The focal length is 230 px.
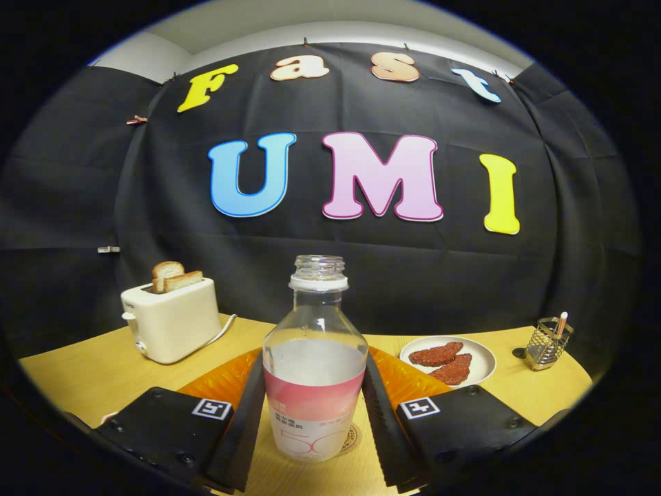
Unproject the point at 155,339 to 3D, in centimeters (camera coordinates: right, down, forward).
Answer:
(-30.6, 18.3, 27.6)

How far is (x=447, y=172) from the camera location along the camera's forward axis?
56.1 cm

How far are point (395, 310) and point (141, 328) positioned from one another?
623mm

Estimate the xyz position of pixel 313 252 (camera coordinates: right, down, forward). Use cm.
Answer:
(-4.6, 1.4, 62.3)

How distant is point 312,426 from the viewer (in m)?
0.090

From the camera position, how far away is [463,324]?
58.3 centimetres

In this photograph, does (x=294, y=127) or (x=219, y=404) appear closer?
(x=219, y=404)

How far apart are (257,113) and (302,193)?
0.396m

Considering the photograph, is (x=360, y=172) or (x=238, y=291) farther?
(x=238, y=291)

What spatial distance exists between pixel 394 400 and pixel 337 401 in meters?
0.035

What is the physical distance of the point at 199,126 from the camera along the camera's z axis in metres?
0.645

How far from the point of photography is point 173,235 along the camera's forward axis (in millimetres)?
684

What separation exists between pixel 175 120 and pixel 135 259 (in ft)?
2.438

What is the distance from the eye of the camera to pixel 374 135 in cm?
57.8

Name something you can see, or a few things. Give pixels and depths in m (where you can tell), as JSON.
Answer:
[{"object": "tabletop", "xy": [91, 375]}, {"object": "toaster", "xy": [172, 324], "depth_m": 0.309}, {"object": "bottle", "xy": [315, 365], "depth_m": 0.095}, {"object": "wire metal holder", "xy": [547, 342]}, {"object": "white plate", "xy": [483, 355], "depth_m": 0.326}]

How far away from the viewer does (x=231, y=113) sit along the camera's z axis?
624 mm

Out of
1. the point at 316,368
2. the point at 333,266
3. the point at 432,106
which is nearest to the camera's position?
the point at 316,368

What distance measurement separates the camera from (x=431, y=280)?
1.930 feet
